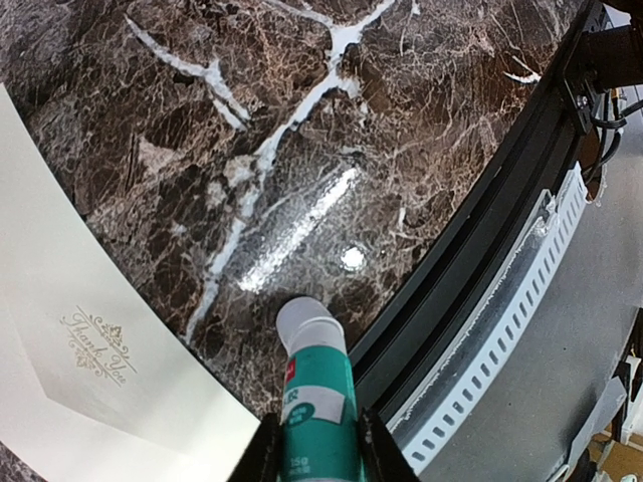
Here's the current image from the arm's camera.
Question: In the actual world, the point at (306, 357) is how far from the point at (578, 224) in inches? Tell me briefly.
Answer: Around 11.4 inches, point to point.

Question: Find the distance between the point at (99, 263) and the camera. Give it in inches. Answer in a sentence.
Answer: It's about 4.5 inches away.

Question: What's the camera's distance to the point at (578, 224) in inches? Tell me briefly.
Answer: Estimated at 9.9 inches.

